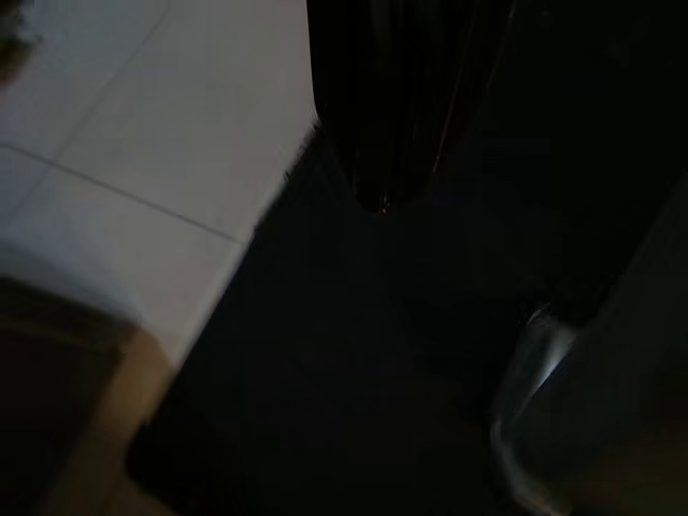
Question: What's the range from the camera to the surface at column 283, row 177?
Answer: I'd estimate 71.4 cm.

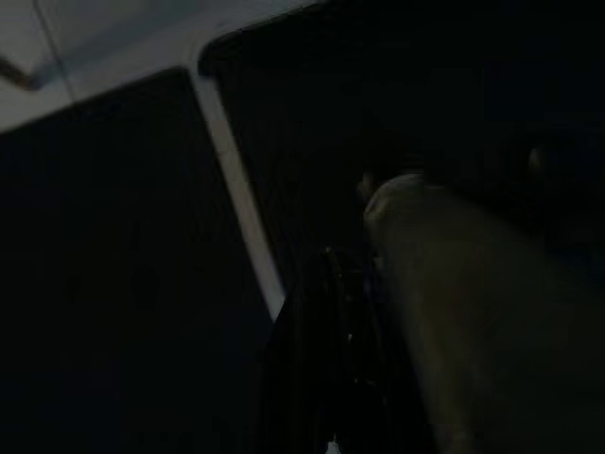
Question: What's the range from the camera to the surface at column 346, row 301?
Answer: I'd estimate 7.5 cm.

